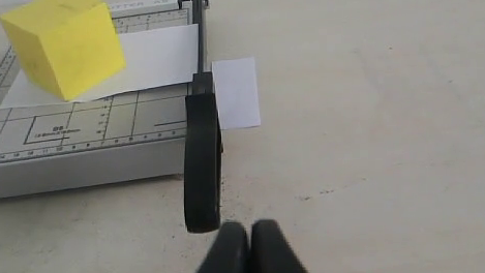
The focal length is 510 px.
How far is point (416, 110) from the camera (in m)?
0.412
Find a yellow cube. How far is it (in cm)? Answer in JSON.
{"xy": [62, 34], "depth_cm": 38.3}
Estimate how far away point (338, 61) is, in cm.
48.3
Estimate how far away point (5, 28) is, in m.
0.401
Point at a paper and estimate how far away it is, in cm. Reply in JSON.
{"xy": [161, 55], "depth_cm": 44.7}
